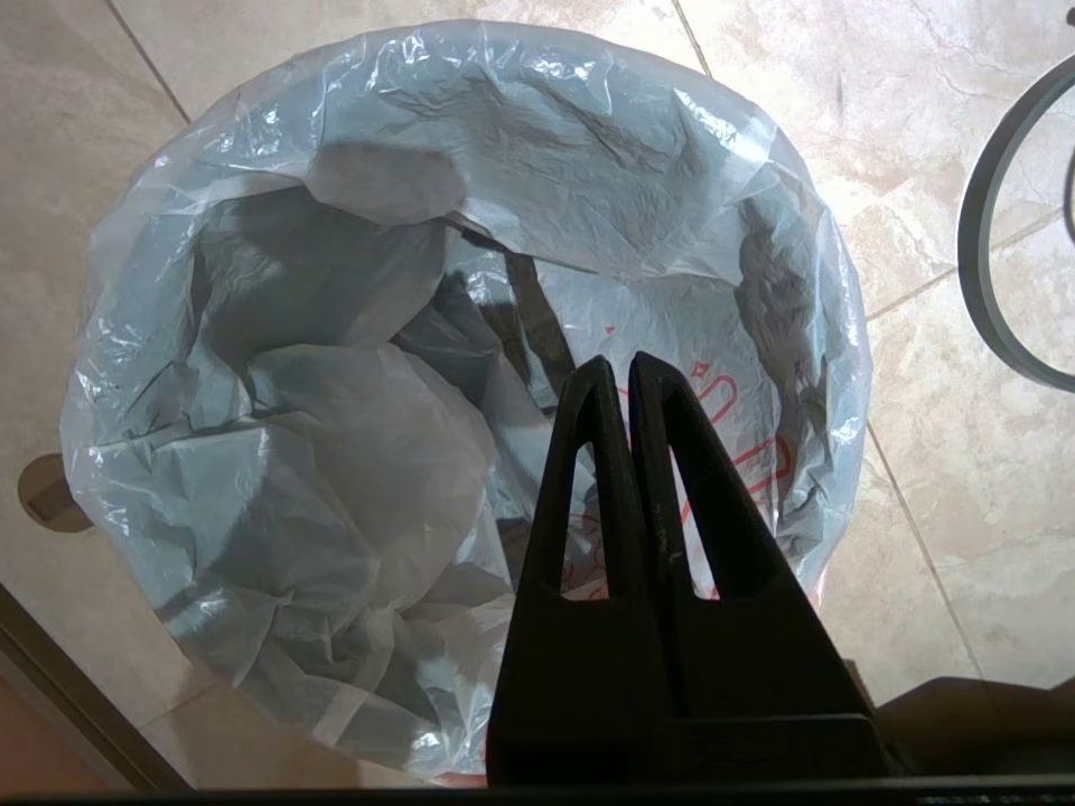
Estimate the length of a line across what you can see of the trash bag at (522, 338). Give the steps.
Physical span ~ 24.2 cm
Opposite edges: (126, 559), (808, 180)
Span in the image = sqrt((808 - 126)**2 + (559 - 180)**2) = 780 px
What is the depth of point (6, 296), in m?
0.475
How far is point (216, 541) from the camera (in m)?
0.263
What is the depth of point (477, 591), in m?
0.321
